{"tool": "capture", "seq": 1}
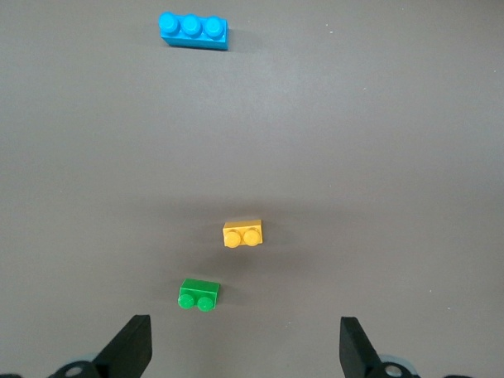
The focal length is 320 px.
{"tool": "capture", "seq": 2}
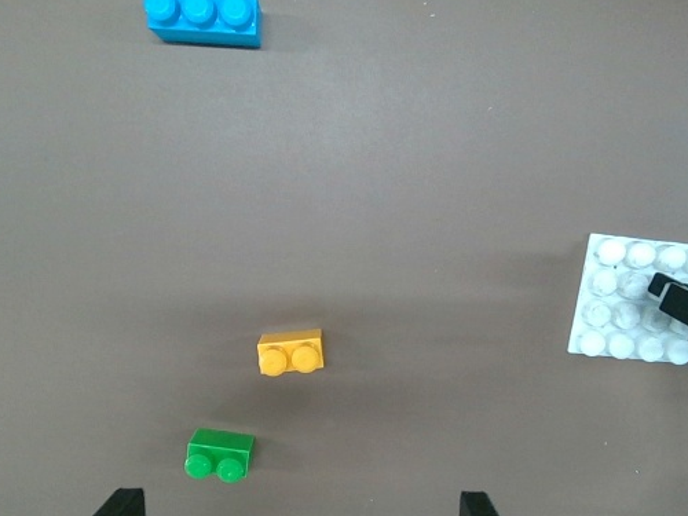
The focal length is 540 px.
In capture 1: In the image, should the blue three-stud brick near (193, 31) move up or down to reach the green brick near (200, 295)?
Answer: down
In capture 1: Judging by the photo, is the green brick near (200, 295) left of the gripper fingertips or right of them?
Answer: left
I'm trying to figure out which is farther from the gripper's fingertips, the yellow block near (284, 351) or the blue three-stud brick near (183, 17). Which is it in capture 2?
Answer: blue three-stud brick
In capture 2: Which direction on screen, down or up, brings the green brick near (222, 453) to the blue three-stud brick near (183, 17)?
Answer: up
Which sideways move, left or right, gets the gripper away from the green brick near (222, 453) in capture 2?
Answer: right
